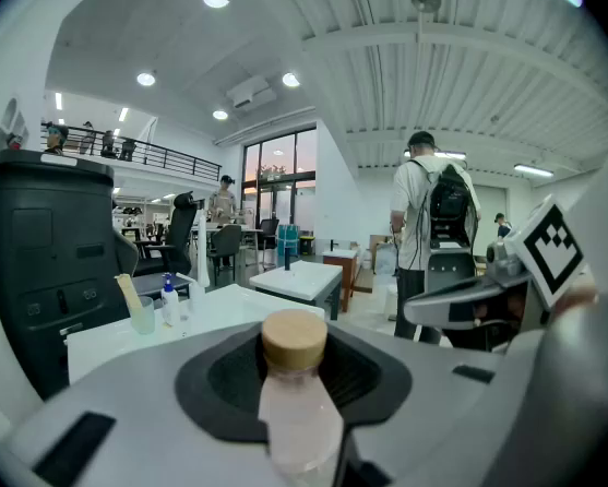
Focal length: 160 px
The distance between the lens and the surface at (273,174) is 561 cm.
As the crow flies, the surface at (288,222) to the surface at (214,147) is 444 cm.
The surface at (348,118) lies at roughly 218 cm from the camera.
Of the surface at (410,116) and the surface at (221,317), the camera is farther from the surface at (410,116).
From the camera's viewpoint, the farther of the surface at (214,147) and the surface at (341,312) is the surface at (214,147).
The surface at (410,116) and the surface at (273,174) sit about 471 cm from each other.
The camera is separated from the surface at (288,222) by 556 cm.
